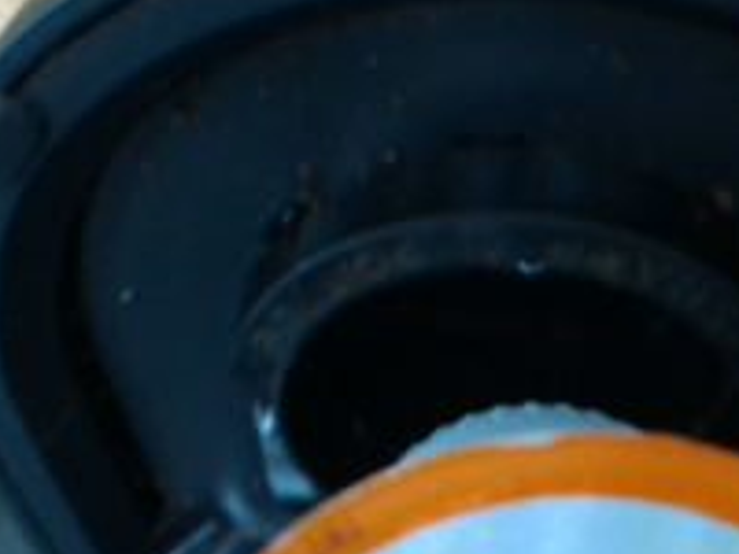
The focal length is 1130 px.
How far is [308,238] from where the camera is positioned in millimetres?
106

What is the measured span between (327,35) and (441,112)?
0.01 m

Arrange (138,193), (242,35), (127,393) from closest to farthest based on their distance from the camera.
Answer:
(242,35) < (138,193) < (127,393)

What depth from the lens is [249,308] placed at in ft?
0.37

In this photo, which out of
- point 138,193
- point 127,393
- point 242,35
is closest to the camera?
point 242,35

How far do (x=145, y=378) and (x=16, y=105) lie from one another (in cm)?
4.6

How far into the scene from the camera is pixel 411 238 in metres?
0.10

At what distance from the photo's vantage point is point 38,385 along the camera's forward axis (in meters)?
0.12

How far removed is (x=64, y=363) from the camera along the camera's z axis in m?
0.12

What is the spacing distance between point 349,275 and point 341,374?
30 millimetres

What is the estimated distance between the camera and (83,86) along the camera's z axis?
0.302 ft

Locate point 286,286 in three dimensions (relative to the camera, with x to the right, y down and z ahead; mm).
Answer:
(-8, 1, 106)

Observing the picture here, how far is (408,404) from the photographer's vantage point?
13.6 centimetres

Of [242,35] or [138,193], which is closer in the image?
[242,35]

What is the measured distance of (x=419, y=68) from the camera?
3.76 inches

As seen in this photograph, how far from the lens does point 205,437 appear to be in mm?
138

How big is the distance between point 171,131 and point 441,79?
0.084 feet

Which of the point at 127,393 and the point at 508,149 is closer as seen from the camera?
the point at 508,149

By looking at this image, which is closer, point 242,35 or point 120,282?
point 242,35

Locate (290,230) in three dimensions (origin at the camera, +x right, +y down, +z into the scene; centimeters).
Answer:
(-0.8, -0.4, 11.0)

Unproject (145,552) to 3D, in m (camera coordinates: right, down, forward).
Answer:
(-0.028, 0.034, 0.145)
